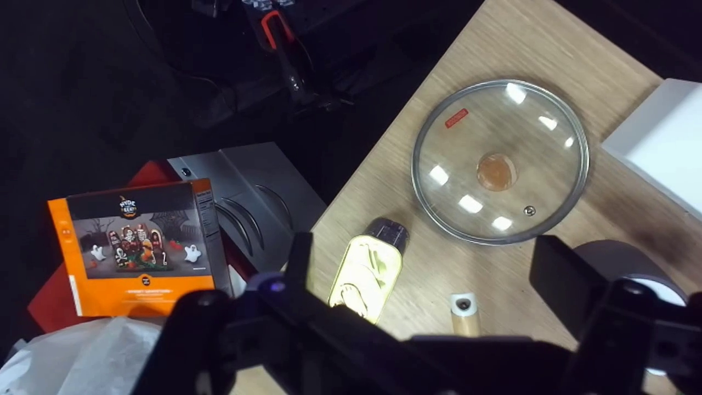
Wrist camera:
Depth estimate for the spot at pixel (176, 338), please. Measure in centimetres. Somewhere near 9.2 cm.
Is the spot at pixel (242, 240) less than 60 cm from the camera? no
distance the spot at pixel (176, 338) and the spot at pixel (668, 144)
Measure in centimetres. Roughly 38.5 cm in a straight line.
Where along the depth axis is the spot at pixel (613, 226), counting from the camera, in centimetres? Close to 41.0 cm.
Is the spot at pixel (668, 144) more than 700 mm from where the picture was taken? no
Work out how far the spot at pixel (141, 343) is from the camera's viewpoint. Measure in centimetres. About 73.7 cm from the camera.
